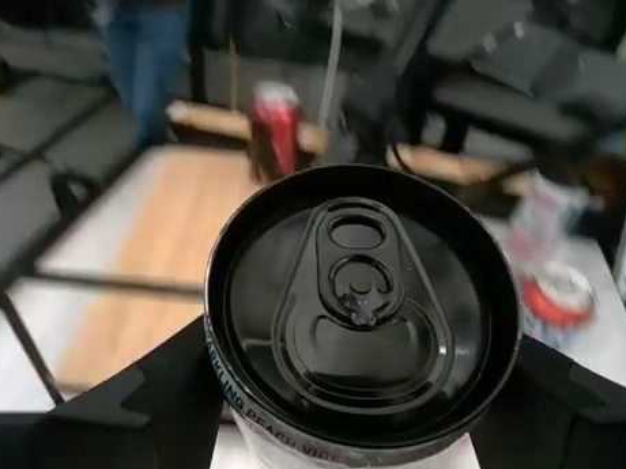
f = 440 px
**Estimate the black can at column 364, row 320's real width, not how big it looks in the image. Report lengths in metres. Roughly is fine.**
0.06 m

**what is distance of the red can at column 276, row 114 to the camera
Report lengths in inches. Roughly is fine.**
21 in

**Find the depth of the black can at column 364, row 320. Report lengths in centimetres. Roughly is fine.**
8 cm

